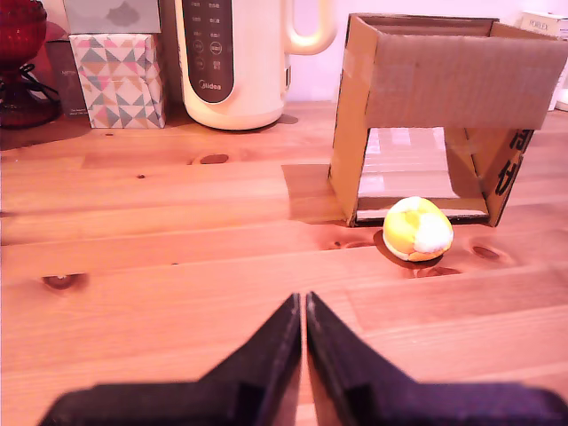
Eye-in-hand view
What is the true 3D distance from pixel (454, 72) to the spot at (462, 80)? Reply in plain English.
As the crow flies, pixel (454, 72) to the spot at (462, 80) is 0.4 inches.
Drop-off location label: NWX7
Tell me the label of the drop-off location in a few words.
The label is NWX7.
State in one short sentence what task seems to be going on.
The gripper may be about to pick up the small yellow and white ball.
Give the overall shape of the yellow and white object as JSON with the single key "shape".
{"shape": "round"}
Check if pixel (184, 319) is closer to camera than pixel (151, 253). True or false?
True
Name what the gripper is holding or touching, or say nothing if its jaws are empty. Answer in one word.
Nothing
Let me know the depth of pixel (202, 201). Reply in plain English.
From where the picture was taken, pixel (202, 201) is about 16.7 inches away.
